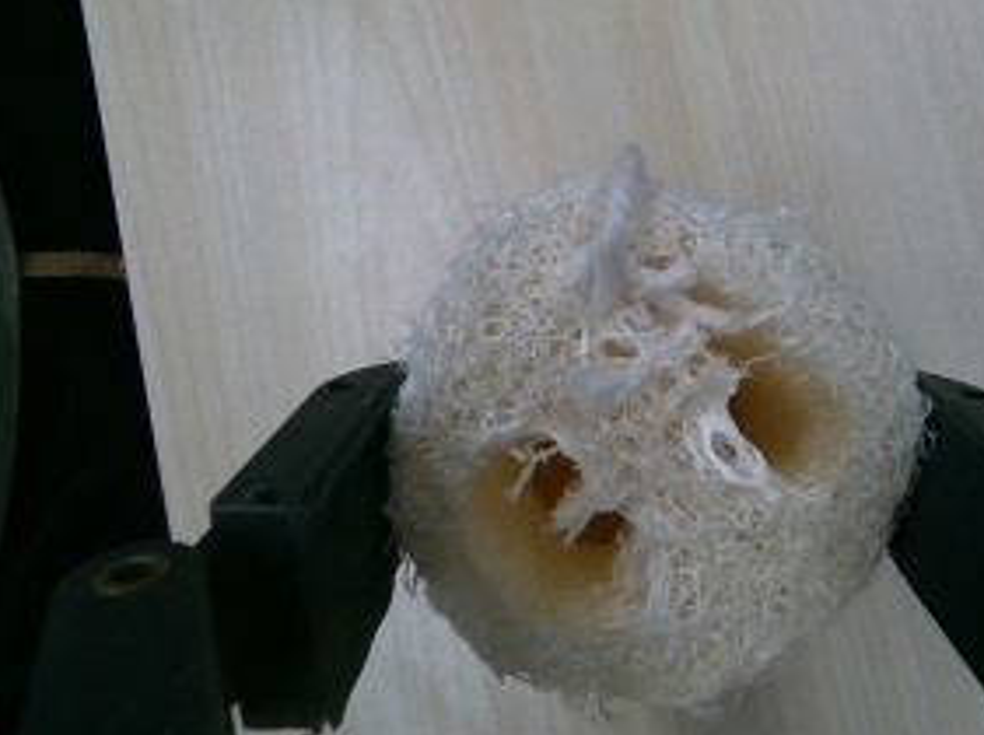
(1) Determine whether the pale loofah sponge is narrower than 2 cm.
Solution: No.
